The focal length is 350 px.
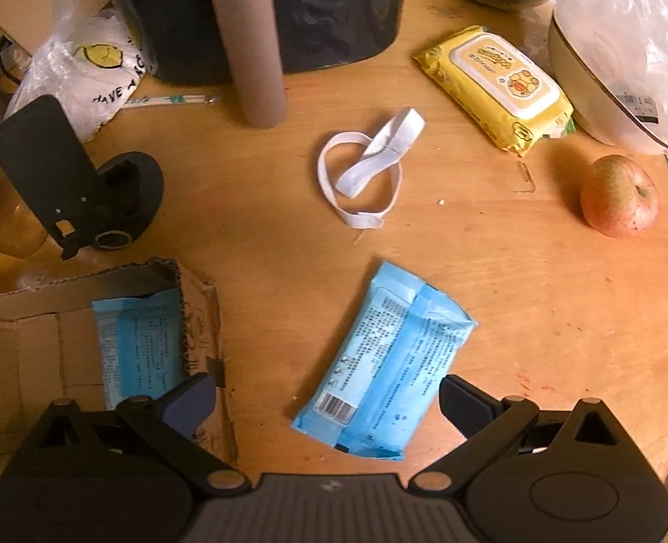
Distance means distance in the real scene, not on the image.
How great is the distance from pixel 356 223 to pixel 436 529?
0.718 feet

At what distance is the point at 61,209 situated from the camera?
185 millimetres

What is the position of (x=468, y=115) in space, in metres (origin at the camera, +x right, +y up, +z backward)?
(0.122, 0.143, -0.282)

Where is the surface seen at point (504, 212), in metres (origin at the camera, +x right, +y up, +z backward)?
(0.139, 0.050, -0.262)

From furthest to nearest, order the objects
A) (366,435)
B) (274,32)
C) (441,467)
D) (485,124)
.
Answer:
(485,124)
(366,435)
(274,32)
(441,467)

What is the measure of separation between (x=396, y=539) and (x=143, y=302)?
23.1cm

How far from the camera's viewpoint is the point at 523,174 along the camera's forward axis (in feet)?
0.888

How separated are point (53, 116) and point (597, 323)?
0.426 m

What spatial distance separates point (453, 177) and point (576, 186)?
13.4cm

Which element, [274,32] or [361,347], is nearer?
[274,32]

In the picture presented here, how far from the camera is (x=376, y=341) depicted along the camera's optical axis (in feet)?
0.734

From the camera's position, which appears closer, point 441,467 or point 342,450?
point 441,467

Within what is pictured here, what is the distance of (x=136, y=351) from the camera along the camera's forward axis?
0.670ft

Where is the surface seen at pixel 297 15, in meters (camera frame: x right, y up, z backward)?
(-0.026, 0.191, -0.211)

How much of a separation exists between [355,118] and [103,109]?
9.56 inches

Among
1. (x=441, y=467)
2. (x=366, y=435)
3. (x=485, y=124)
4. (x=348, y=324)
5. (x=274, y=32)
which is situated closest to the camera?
(x=441, y=467)

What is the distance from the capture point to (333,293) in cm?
24.5

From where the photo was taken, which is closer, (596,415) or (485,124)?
(596,415)

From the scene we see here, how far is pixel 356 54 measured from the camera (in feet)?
0.873

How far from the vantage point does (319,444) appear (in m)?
0.222

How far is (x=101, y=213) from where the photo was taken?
0.200 meters

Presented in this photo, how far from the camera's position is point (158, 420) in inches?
2.86

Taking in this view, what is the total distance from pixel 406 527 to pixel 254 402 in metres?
0.202
